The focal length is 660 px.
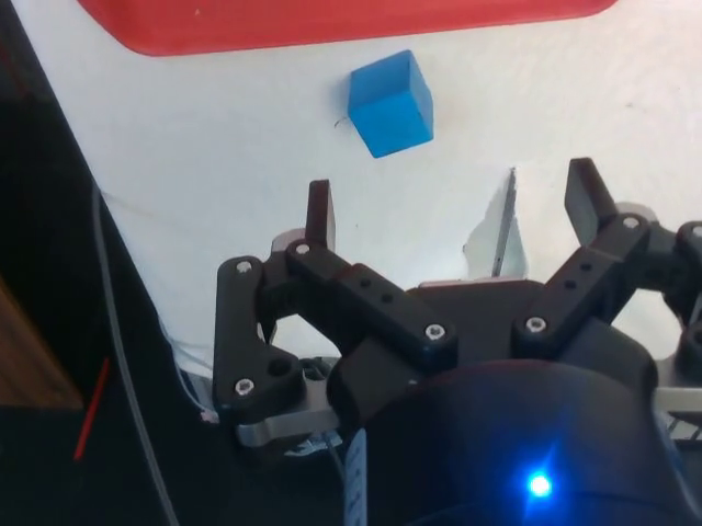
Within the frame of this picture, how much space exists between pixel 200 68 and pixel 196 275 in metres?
0.266

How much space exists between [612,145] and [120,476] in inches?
32.47

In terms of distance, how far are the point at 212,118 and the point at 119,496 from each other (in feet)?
2.172

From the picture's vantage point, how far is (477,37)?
485 mm

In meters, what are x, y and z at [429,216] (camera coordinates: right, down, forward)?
(0.072, -0.055, 0.629)

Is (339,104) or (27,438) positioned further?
(27,438)

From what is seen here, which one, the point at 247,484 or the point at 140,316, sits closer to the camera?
the point at 247,484

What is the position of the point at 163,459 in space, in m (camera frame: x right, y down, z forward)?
(-0.284, 0.278, 1.008)

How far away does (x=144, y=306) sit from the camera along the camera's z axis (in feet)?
3.784

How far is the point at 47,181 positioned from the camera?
54.30 inches

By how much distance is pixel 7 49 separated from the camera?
1435mm

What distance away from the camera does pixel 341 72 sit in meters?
0.516

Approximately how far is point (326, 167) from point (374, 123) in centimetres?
11.3

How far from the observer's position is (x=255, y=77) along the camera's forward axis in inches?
20.63

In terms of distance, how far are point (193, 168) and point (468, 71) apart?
0.257 meters

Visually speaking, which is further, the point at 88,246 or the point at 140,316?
the point at 88,246

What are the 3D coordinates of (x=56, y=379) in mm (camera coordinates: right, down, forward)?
(-446, 158, 1011)

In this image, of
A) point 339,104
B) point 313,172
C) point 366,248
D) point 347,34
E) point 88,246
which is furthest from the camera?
point 88,246

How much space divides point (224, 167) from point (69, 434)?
65.3 centimetres

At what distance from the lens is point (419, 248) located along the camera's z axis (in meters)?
0.665

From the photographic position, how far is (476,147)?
562mm

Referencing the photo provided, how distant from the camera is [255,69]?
0.519 metres

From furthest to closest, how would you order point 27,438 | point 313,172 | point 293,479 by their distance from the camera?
point 27,438 → point 293,479 → point 313,172
